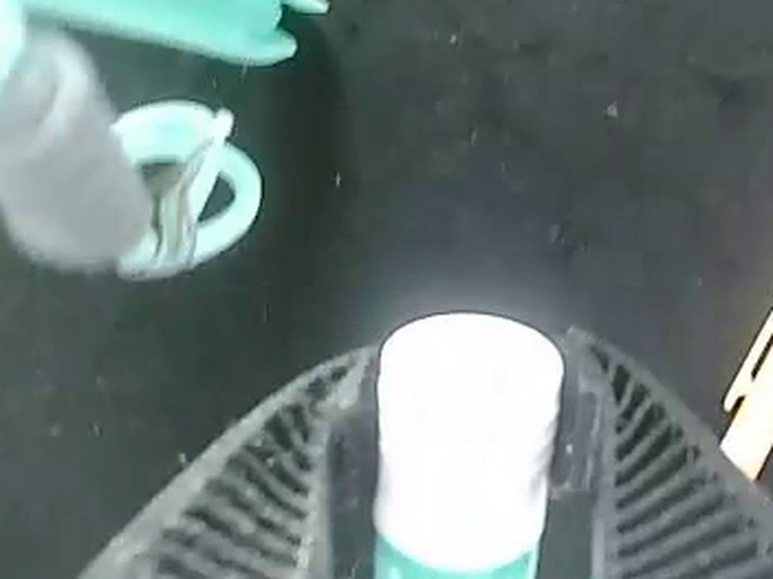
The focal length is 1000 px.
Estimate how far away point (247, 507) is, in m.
0.098
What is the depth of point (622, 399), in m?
0.121
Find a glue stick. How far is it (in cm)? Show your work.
Position in the image: (472, 381)
Edges: (376, 545), (535, 550)
Size in pixels = √((535 − 376)² + (550 − 545)²) = 159 px
True size ≈ 2.0 cm
Depth = focal length × true size ÷ size in pixels = 1000 × 2.0 ÷ 159 = 12.6 cm
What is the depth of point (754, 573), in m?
0.092
